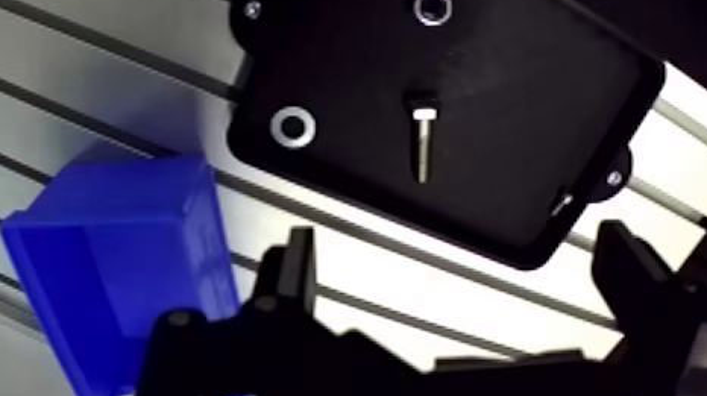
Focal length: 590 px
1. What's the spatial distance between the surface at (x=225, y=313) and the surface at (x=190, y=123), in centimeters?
10.9 cm
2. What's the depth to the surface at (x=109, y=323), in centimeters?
Roughly 36.6 cm.
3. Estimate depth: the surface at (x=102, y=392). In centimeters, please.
Maybe 33.8 cm.
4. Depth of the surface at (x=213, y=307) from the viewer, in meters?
Roughly 0.293 m from the viewpoint.
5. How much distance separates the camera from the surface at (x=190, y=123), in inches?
12.2 in, roughly.
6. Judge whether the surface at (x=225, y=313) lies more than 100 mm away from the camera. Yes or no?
yes
